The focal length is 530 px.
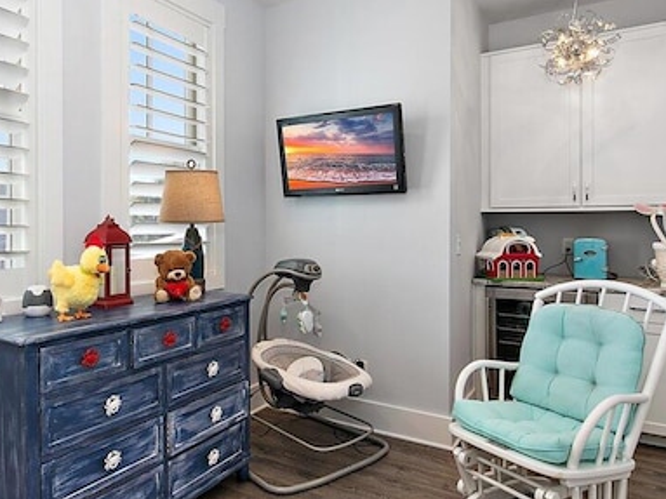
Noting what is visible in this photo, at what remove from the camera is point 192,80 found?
10.3 ft

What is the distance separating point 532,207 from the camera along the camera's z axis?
13.2ft

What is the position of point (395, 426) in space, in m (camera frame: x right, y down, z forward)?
(0.36, 1.09, 3.42)

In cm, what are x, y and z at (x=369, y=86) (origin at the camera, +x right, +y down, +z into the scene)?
(22, -105, 344)

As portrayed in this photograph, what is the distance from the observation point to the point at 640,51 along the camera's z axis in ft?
12.1

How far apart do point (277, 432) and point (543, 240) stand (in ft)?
8.16

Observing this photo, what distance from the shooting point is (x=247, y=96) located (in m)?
3.60

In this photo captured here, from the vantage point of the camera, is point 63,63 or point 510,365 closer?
point 63,63

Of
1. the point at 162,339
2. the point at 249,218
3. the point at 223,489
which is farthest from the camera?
the point at 249,218

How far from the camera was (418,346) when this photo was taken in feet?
11.0

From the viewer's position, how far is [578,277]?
3.94 m

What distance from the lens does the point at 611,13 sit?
13.4ft

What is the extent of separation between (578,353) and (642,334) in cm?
26

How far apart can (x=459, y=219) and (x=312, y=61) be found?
1.44 metres

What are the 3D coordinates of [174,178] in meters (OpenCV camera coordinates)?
(-0.80, -0.36, 2.58)

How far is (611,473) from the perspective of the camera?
7.28 ft

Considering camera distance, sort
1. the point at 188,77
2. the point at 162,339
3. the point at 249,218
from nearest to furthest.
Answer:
the point at 162,339, the point at 188,77, the point at 249,218

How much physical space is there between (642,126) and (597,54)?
700 millimetres

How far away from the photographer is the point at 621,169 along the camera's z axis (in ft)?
12.4

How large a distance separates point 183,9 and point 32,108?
125 centimetres

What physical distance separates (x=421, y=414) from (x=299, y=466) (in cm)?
85

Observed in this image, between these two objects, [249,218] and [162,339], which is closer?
[162,339]
